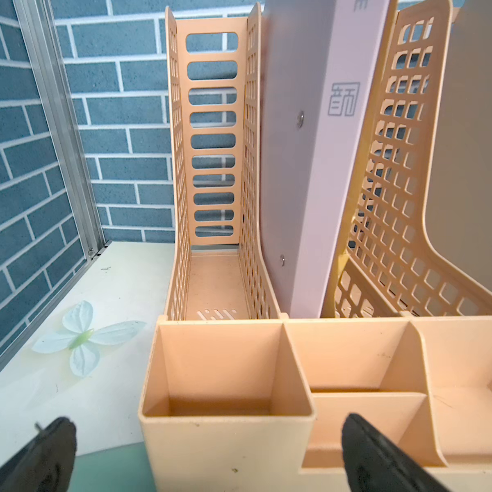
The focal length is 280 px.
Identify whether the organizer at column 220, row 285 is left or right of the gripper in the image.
Right for the organizer at column 220, row 285.
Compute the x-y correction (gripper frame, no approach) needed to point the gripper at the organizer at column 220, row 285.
Shift 1.4 cm to the right and 11.6 cm down.
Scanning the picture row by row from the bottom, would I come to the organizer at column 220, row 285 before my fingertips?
Nope.
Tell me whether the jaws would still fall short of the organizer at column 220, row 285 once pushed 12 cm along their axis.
yep
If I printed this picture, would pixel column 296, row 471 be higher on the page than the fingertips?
Nope.
